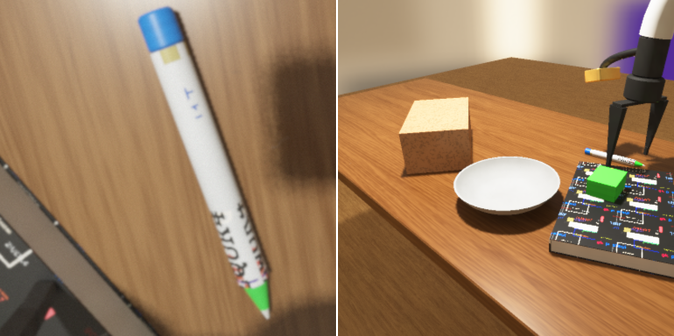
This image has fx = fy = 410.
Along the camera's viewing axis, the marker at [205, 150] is 0.14 m out.
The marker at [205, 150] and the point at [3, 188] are 0.08 m apart.
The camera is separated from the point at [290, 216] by 0.16 m.
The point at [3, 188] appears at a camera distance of 0.17 m.
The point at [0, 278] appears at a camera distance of 0.16 m.
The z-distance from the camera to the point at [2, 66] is 0.16 m.
